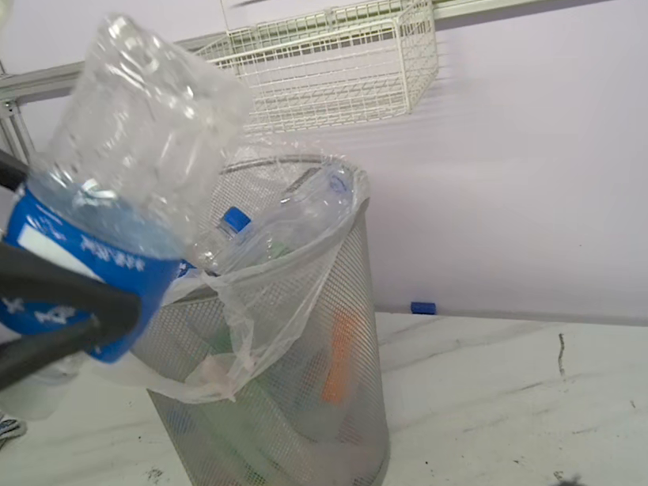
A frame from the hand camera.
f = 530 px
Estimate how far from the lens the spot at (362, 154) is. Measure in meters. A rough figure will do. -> It's 0.72 m away.
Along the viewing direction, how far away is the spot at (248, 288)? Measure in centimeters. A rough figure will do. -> About 36 cm from the camera.
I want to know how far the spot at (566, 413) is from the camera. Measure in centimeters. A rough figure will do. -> It's roughly 58 cm from the lens.
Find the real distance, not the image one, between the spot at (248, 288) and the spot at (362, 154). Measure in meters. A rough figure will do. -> I'd say 0.41 m.
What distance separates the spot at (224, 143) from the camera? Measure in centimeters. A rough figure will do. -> Approximately 21 cm.
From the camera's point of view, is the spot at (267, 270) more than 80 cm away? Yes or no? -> no
